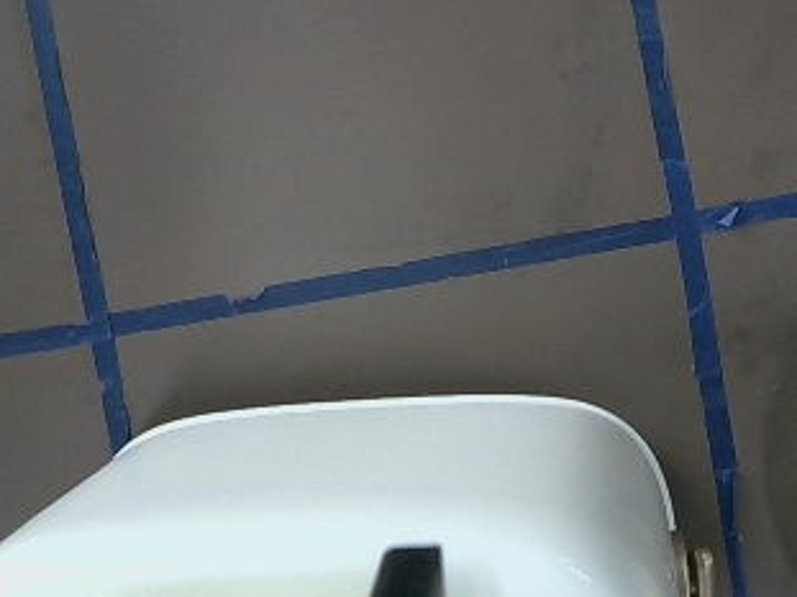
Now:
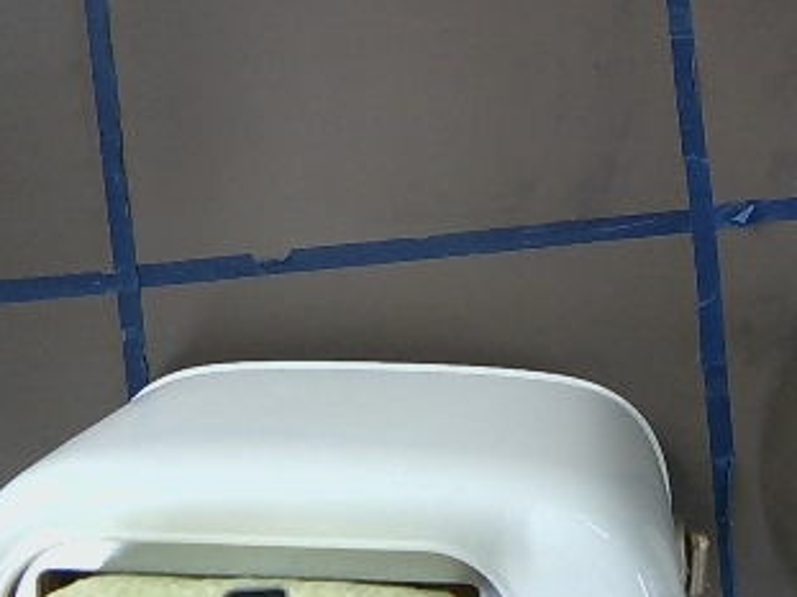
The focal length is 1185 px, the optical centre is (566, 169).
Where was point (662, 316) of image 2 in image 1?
[652, 329]
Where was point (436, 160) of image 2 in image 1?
[406, 184]
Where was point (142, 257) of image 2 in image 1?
[113, 305]
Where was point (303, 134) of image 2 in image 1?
[267, 168]
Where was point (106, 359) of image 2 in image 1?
[86, 414]
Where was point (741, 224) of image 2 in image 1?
[727, 227]
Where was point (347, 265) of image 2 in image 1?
[323, 299]
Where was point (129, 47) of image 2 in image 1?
[83, 92]
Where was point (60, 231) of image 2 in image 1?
[28, 286]
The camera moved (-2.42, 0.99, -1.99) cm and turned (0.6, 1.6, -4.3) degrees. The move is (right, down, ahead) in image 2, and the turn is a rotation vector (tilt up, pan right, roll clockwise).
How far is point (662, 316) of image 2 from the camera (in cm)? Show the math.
In image 1: (652, 329)
Lens distortion: small
Without the rotation = (652, 329) rotated by (-0.6, -1.6, 4.3) degrees = (606, 346)
Shift in x = 606 - 662 = -56 px
Pixels from centre = 606 - 566 = 40 px
Depth = (focal length * move right - pixels from centre * move ahead) / shift = (1185 * (-2.42) - 40 * (-1.99)) / (-56) = (-2867.7 - (-79.6)) / (-56) = -2788.1 / (-56) = 49.8 cm
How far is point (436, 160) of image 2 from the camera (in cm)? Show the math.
In image 1: (406, 184)
Lens distortion: small
Without the rotation = (406, 184) rotated by (-0.6, -1.6, 4.3) degrees = (371, 183)
Shift in x = 371 - 436 = -65 px
Pixels from centre = 371 - 566 = -195 px
Depth = (focal length * move right - pixels from centre * move ahead) / shift = (1185 * (-2.42) - (-195) * (-1.99)) / (-65) = (-2867.7 - 388.05) / (-65) = -3255.75 / (-65) = 50.1 cm
